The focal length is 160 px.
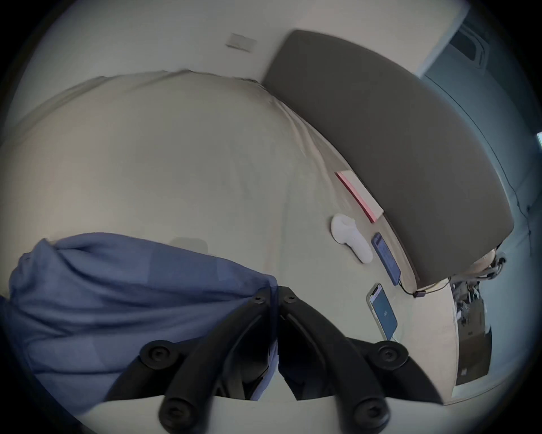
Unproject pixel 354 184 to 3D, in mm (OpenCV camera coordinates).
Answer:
(275, -111, 477)

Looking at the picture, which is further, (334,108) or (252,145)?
(334,108)

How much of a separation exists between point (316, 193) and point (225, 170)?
0.203 metres

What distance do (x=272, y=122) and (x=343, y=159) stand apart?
29.9 centimetres

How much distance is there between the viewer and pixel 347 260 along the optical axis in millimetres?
286

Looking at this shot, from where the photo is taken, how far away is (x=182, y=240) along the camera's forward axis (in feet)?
0.566

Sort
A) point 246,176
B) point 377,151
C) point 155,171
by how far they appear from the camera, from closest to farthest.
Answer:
point 155,171 → point 246,176 → point 377,151

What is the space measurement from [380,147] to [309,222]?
1.387 feet

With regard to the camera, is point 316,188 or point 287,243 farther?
point 316,188

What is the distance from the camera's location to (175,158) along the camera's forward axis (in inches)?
8.91

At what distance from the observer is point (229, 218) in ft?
0.715

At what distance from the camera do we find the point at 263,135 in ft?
1.255

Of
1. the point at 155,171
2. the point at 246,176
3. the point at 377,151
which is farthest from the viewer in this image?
the point at 377,151

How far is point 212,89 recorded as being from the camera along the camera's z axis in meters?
0.441

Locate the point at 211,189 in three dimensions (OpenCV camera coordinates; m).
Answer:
(-0.091, -0.043, 0.229)

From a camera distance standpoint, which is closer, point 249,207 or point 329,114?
point 249,207

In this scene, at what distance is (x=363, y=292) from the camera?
0.264 meters

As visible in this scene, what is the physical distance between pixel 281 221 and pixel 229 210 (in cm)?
8.5

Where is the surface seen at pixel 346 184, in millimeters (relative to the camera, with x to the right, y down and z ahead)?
(228, -100, 445)

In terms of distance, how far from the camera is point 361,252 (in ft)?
0.959

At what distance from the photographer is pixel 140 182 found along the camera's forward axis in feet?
0.580

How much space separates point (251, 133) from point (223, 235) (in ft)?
0.931

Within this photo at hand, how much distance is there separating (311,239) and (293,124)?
44.8cm
